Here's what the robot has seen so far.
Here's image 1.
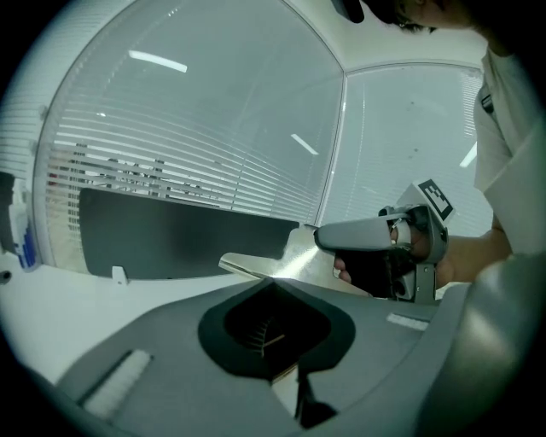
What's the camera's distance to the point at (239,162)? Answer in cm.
40.8

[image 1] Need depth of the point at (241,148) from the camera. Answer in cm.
39.9

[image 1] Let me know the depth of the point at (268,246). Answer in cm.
57.2

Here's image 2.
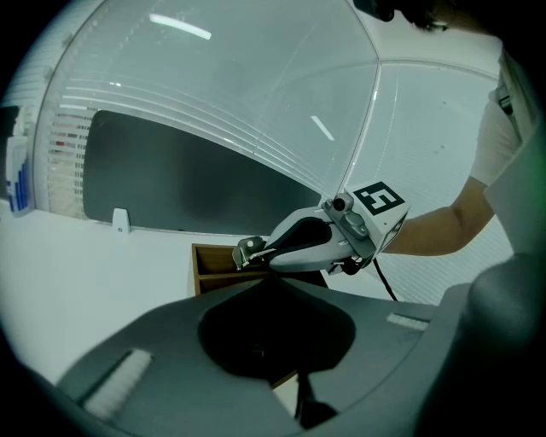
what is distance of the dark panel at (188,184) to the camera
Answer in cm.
26.5

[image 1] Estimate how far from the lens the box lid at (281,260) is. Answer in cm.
12.4

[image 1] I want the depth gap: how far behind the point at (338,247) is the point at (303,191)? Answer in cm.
56.7

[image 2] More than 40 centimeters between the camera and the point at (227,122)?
no

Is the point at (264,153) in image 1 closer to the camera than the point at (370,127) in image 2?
yes

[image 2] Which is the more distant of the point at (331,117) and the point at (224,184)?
point at (331,117)

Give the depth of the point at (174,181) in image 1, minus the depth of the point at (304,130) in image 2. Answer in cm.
-14.5

